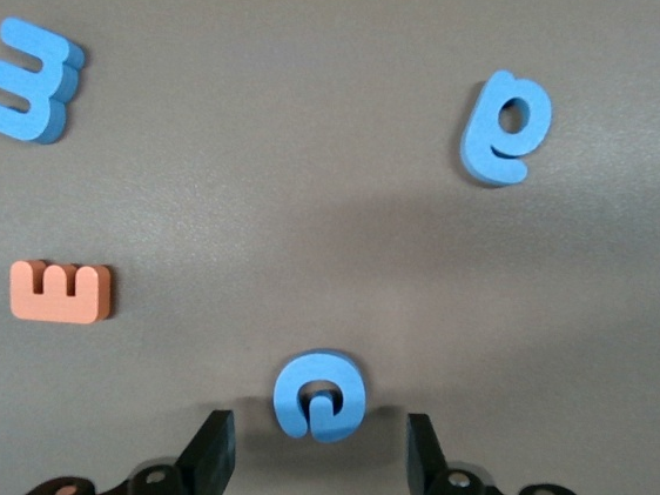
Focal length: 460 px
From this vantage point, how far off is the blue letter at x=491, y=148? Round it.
approximately 15 cm
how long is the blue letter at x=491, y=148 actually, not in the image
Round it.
approximately 3 cm
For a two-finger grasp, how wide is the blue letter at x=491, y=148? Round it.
approximately 2 cm
